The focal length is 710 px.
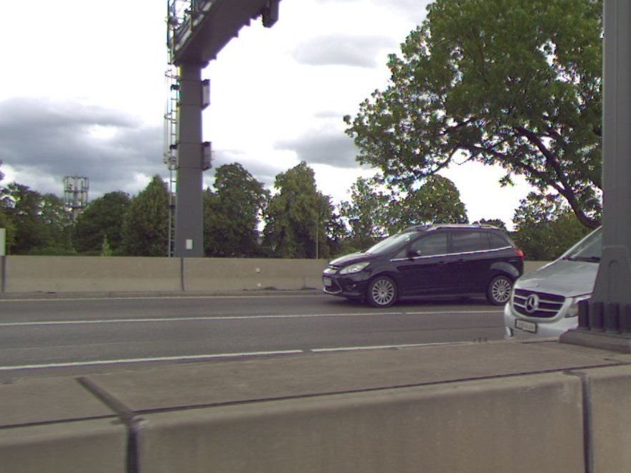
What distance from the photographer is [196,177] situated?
17307 mm

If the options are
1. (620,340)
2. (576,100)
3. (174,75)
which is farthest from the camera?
(576,100)

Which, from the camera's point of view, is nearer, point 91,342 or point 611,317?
point 611,317

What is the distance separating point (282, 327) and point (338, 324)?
94cm

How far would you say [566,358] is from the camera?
3536mm

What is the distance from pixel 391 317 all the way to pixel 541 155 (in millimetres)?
17736

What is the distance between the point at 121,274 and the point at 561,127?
17988 mm

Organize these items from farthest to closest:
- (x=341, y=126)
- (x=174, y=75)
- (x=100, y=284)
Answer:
1. (x=341, y=126)
2. (x=174, y=75)
3. (x=100, y=284)

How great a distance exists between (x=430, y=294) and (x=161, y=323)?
6.87 meters

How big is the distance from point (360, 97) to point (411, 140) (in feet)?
10.6

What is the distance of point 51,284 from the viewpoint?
1533 centimetres

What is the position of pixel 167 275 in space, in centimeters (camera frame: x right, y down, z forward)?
(-325, 84, 1624)

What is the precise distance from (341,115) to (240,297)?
16.0m

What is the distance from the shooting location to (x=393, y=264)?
47.2 feet

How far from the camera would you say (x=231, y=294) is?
1490 cm

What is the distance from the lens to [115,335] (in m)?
9.51

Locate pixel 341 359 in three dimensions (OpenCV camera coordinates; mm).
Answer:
(315, 1347, 8047)

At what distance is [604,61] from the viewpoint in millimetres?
4213

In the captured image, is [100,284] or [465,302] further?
[100,284]

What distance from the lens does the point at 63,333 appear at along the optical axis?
972 centimetres

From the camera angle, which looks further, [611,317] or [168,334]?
[168,334]

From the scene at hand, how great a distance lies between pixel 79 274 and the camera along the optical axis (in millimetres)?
15645

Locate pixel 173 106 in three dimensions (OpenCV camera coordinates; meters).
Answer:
(-3.28, -2.95, 17.20)
